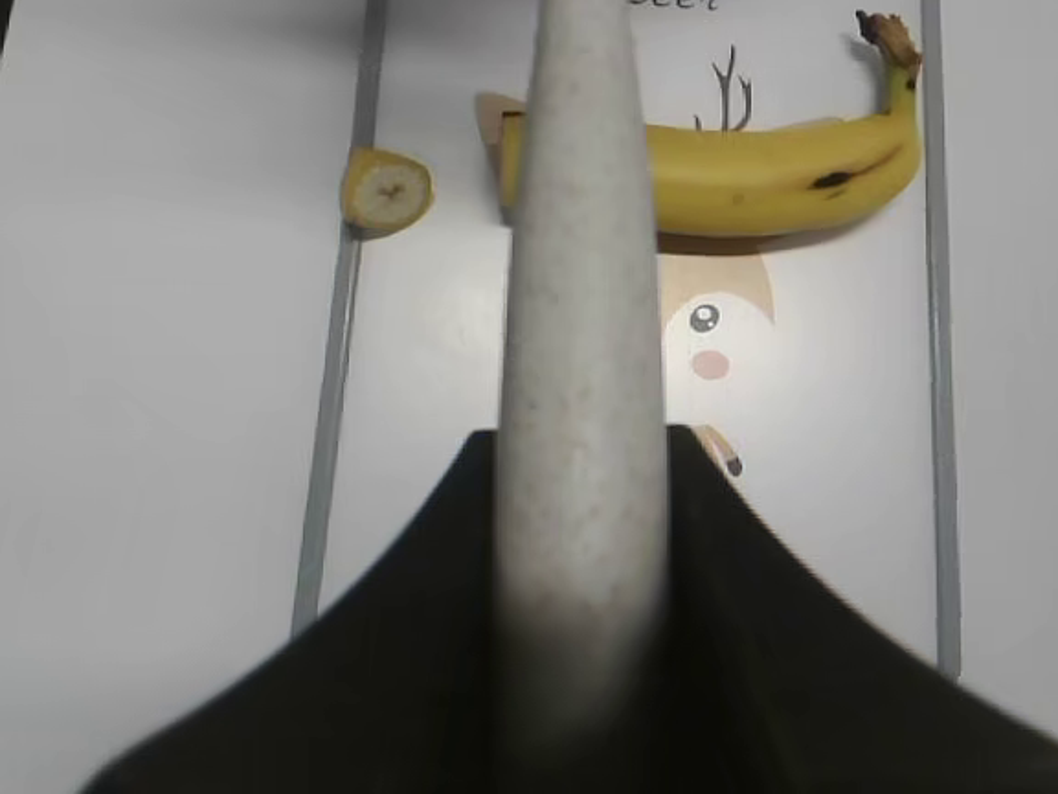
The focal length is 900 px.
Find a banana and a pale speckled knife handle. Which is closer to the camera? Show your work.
Banana: at (386, 182), depth ≈ 31.0 cm
Pale speckled knife handle: at (581, 541), depth ≈ 8.8 cm
Compare the depths: 8.8 < 31.0
Closer to the camera: pale speckled knife handle
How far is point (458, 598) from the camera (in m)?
0.081
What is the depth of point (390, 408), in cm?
31.8
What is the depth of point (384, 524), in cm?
31.0
